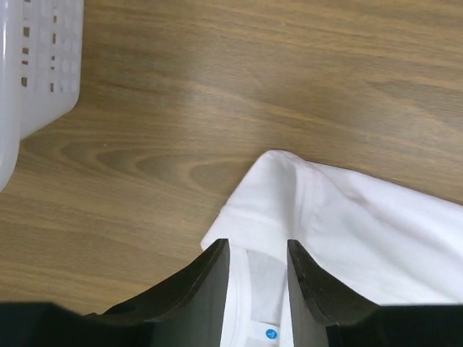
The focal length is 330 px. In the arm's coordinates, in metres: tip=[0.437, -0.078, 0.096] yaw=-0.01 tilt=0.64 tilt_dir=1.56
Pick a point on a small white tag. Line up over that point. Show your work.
Small white tag: at (265, 332)
Where the gripper would land: (261, 208)
Gap right in the image ≈ 0.003 m
Gap up in the image ≈ -0.098 m
Image right, in the arm's axes = (cos(yaw), sin(yaw)) = (cos(-0.01), sin(-0.01)) = (1.000, -0.010)
Image up, in the arm's axes = (-sin(yaw), cos(yaw)) = (0.010, 1.000)
Move = gap right × image right + gap up × image up = 0.003 × (1.000, -0.010) + (-0.098) × (0.010, 1.000) = (0.002, -0.098) m
New position = tip + move = (0.437, -0.078) + (0.002, -0.098) = (0.439, -0.176) m
Distance to move = √(0.002² + (-0.098)²) = 0.098 m
Lined up before the move (within 0.02 m)? 0.098 ≥ 0.02, so no
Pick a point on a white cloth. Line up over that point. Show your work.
White cloth: at (402, 245)
Where the gripper would land: (261, 208)
Gap right in the image ≈ 0.096 m
Gap up in the image ≈ -0.026 m
Image right, in the arm's axes = (cos(yaw), sin(yaw)) = (cos(-0.01), sin(-0.01)) = (1.000, -0.010)
Image up, in the arm's axes = (-sin(yaw), cos(yaw)) = (0.010, 1.000)
Move = gap right × image right + gap up × image up = 0.096 × (1.000, -0.010) + (-0.026) × (0.010, 1.000) = (0.096, -0.027) m
New position = tip + move = (0.437, -0.078) + (0.096, -0.027) = (0.533, -0.105) m
Distance to move = √(0.096² + (-0.027)²) = 0.100 m
Lined up before the move (within 0.02 m)? 0.100 ≥ 0.02, so no
